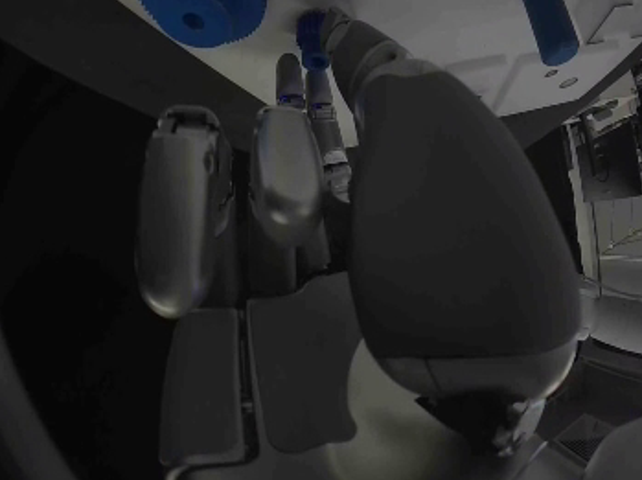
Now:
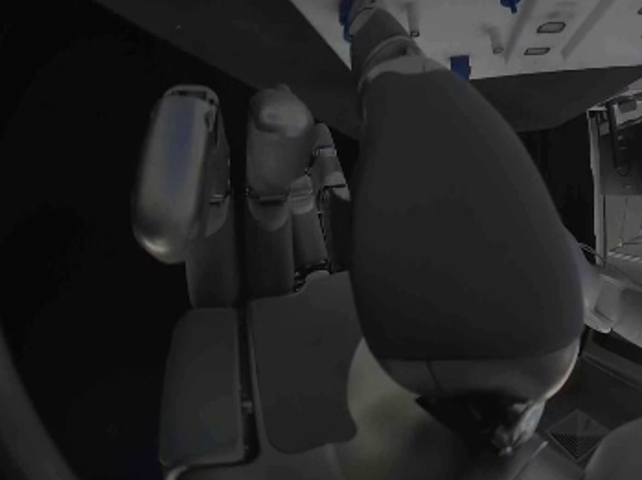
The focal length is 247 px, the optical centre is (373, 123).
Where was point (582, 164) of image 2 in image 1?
[560, 177]
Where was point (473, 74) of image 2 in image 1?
hidden
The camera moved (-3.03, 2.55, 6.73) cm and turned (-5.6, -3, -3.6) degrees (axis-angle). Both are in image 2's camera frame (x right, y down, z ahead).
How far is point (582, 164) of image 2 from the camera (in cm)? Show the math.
Match in image 1: (560, 177)
Lens distortion: too large to triangulate
Depth by eye ≈ 110.8 cm
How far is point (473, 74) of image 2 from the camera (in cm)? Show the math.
Match in image 1: hidden, so can't triangulate
Depth by eye ≈ 27.1 cm
